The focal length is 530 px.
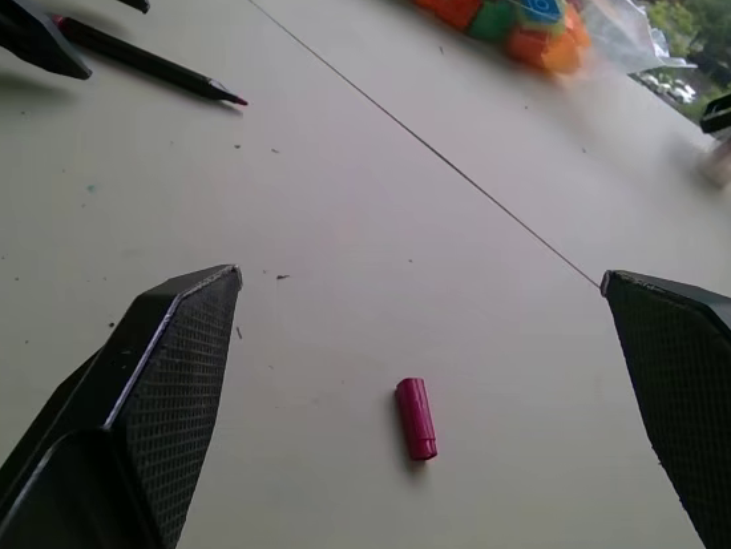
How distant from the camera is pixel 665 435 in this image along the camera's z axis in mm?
84

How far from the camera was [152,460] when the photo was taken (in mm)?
65

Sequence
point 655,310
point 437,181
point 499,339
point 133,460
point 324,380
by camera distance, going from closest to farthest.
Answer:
point 133,460 → point 655,310 → point 324,380 → point 499,339 → point 437,181

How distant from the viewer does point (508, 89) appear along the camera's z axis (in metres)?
0.46

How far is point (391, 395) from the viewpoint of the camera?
0.22m

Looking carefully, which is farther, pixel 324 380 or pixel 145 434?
pixel 324 380

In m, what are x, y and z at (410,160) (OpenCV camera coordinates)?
(0.029, -0.074, 0.337)

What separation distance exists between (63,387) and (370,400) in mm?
159

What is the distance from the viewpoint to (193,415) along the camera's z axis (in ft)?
0.26

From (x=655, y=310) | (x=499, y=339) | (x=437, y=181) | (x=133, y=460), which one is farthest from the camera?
(x=437, y=181)

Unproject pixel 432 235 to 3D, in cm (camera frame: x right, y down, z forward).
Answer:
(3.8, -2.2, 29.8)

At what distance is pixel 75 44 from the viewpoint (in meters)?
0.27

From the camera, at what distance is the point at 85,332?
184mm

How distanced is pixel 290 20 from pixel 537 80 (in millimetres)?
248

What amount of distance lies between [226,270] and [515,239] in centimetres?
26.0

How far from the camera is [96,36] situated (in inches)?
10.78

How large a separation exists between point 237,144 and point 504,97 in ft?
0.87

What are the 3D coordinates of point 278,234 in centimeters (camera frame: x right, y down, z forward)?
(-4.2, -1.9, 25.1)

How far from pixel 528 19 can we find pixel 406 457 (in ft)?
1.49

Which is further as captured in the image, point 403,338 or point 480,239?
point 480,239

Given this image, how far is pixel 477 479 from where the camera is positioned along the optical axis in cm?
20.9

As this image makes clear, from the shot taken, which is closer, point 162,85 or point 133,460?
point 133,460

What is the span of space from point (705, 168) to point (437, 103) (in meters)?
0.32
